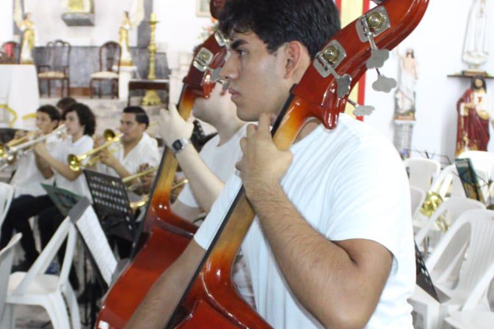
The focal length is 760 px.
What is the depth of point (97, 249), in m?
3.459
